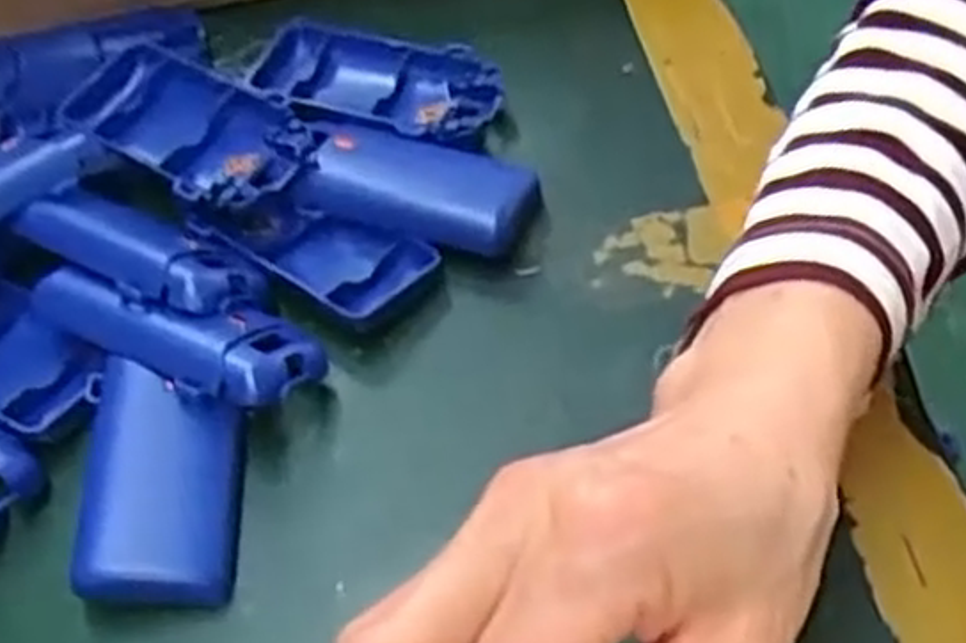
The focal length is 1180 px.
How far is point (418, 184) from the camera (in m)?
0.405
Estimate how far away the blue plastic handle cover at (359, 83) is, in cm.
44.9
